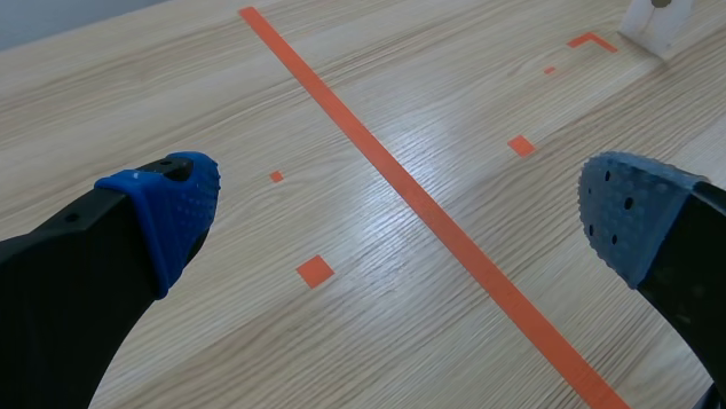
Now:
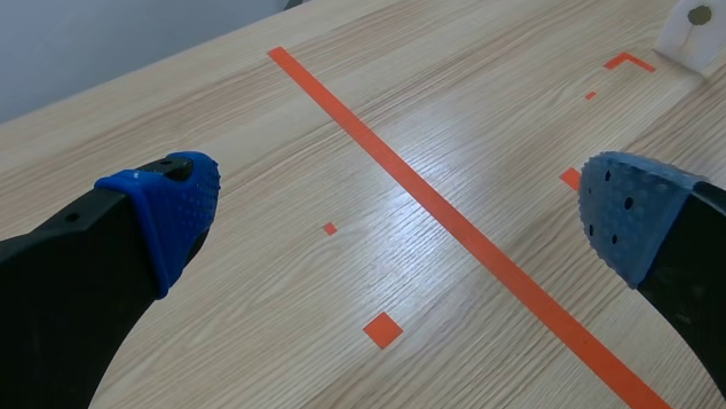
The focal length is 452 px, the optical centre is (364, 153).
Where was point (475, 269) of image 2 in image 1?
[412, 222]
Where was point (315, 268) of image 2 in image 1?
[257, 212]
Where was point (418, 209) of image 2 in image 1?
[365, 163]
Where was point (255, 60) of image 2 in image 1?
[226, 17]
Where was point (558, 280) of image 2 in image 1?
[491, 236]
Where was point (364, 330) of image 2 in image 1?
[297, 270]
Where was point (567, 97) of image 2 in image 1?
[526, 71]
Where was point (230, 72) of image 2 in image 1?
[199, 27]
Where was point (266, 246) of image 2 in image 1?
hidden
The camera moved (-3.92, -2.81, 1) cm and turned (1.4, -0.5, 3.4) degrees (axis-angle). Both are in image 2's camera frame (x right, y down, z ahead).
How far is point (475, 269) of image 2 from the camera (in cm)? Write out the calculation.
Match in image 1: (412, 222)
Lens distortion: small
Corrected for the turn = (412, 222) rotated by (-1.4, 0.5, -3.4) degrees = (421, 230)
Shift in x = 421 - 475 = -54 px
Pixels from centre = 421 - 364 = 57 px
Depth = (focal length × move right - pixels from centre × move ahead) / shift = (452 × (-3.92) - 57 × 1) / (-54) = (-1771.84 - 57) / (-54) = -1828.84 / (-54) = 33.9 cm
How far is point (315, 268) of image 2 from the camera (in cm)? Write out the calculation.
Match in image 1: (257, 212)
Lens distortion: small
Corrected for the turn = (257, 212) rotated by (-1.4, 0.5, -3.4) degrees = (265, 229)
Shift in x = 265 - 315 = -50 px
Pixels from centre = 265 - 364 = -99 px
Depth = (focal length × move right - pixels from centre × move ahead) / shift = (452 × (-3.92) - (-99) × 1) / (-50) = (-1771.84 - (-99)) / (-50) = -1672.84 / (-50) = 33.5 cm
